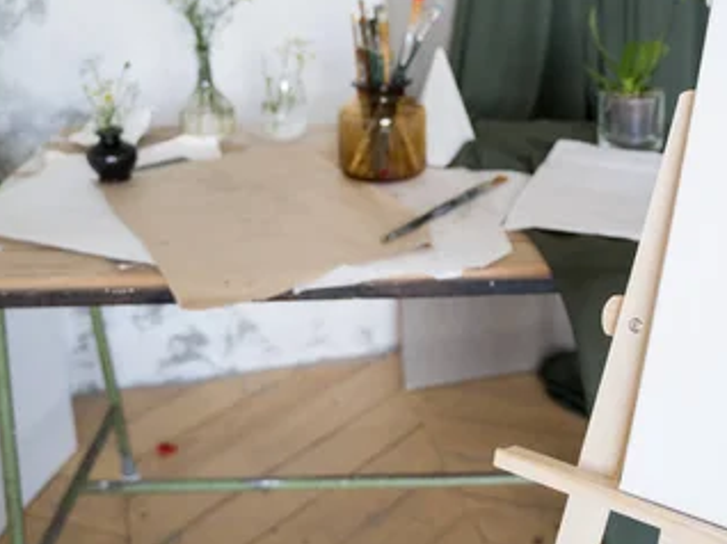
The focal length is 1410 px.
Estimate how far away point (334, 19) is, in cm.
255.7
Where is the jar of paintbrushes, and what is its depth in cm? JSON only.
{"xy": [385, 97], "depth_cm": 208.3}
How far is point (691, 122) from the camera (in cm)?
152.4
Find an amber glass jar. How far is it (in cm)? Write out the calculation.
Position in the image: (382, 136)
Endpoints: (362, 88), (398, 179)
Size in the image = sqrt((398 - 362)**2 + (179 - 88)**2) = 98 px
True size ~ 14.7 cm
Distance = focal length * true size / size in the image = 1410 * 14.7 / 98 = 211.5 cm
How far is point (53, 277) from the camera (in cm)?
180.3
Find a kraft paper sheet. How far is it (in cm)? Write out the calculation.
Position in the image: (257, 222)
Endpoints: (126, 225), (424, 229)
Size in the image = sqrt((424 - 126)**2 + (229 - 225)**2) = 298 px
True size ~ 41.4 cm
Distance = focal length * true size / size in the image = 1410 * 41.4 / 298 = 195.9 cm
